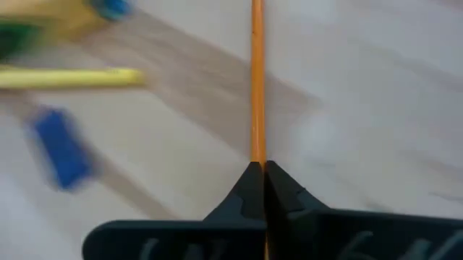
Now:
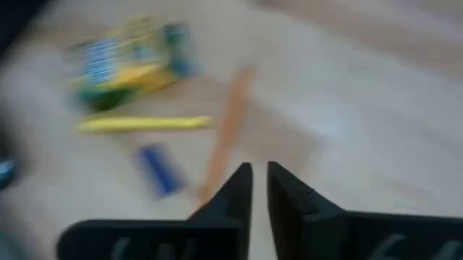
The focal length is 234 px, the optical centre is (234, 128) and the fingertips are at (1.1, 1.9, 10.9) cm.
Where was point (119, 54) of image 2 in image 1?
out of view
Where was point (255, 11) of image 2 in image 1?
out of view
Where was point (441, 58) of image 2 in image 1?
out of view
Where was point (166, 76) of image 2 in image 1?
[82, 9]
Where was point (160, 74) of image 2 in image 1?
[73, 3]
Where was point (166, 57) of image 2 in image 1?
out of view
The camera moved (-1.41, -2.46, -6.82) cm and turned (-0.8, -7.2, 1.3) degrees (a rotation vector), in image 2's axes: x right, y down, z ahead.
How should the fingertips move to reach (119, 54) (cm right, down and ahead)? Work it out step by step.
Same point in image 1: out of view, so can't triangulate
Estimated depth ≈ 21.7 cm
Right of the camera = (x − centre x) × depth / focal length = (119 − 234) × 21.7 / 234 = -10.7 cm
Down from the camera = (y − centre y) × depth / focal length = (54 − 128) × 21.7 / 234 = -6.9 cm
Offset = (right, down, depth) − fingertips = (-10.7, -6.9, 21.7) − (1.1, 1.9, 10.9) = (-11.8, -8.8, 10.8) cm
If I closed now, would that point be between the fingertips? no
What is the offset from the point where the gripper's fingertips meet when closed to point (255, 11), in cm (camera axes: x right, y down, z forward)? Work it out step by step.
Same point in image 1: out of view, so can't triangulate
Estimated depth ≈ 23.3 cm
Right of the camera ≈ 2.2 cm
Down from the camera ≈ -11.8 cm
Offset = (right, down, depth) − fingertips = (2.2, -11.8, 23.3) − (1.1, 1.9, 10.9) = (1.1, -13.7, 12.4) cm
If I closed now, would that point be between the fingertips? no
